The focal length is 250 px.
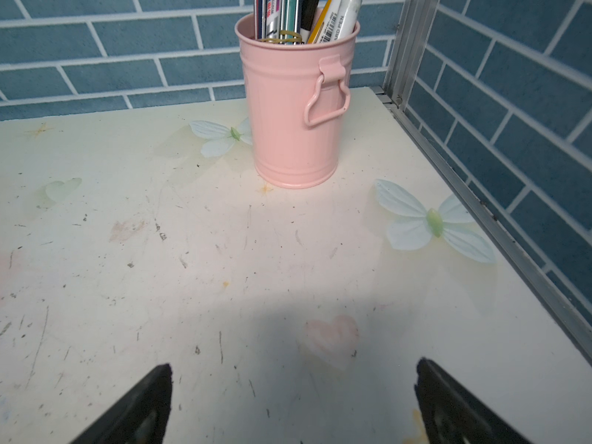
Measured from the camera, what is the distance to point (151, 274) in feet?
0.630

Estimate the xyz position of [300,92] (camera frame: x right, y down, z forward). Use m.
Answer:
(0.003, -0.089, 0.189)

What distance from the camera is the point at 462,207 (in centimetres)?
25.1

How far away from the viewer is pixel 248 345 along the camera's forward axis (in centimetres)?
16.2

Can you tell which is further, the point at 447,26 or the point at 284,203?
the point at 447,26

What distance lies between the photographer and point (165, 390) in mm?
84

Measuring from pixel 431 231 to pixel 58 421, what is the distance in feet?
0.956

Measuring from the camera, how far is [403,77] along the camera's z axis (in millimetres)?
407

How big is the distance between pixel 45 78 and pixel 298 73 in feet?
1.299

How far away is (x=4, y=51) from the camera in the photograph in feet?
1.038

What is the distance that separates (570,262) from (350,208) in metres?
0.204

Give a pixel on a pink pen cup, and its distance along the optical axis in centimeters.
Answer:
(293, 107), 19.4 centimeters

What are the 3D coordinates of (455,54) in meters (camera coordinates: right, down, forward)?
(0.201, -0.198, 0.331)

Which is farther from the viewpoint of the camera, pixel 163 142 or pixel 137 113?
pixel 137 113

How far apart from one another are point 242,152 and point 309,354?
21.8cm

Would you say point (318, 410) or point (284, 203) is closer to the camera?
point (318, 410)

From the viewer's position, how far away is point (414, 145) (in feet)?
1.031

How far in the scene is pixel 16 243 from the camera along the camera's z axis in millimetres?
207
